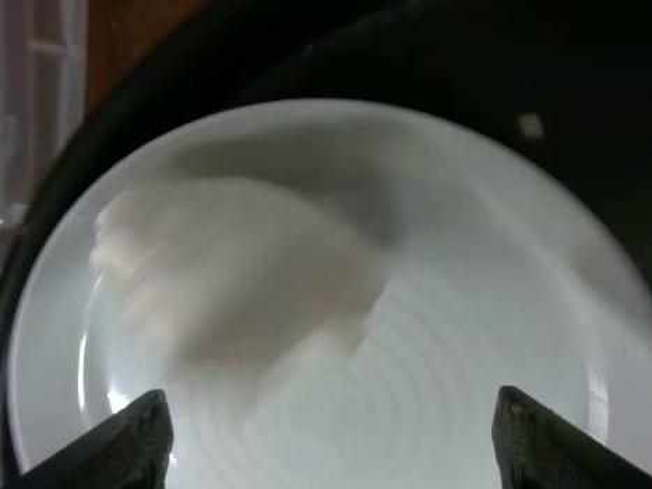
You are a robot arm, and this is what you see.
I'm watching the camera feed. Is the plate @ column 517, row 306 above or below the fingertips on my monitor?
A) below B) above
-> B
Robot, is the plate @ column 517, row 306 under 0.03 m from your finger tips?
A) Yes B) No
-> B
